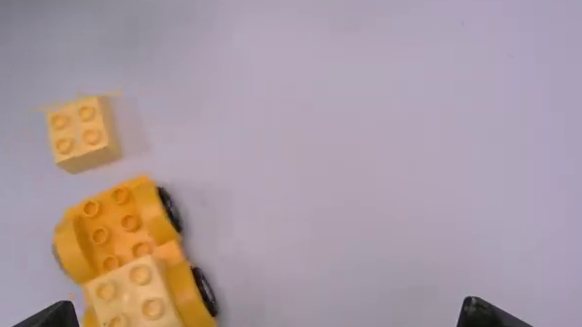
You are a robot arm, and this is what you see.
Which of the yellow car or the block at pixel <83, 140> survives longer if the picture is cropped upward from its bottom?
The block
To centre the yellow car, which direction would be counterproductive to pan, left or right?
Right
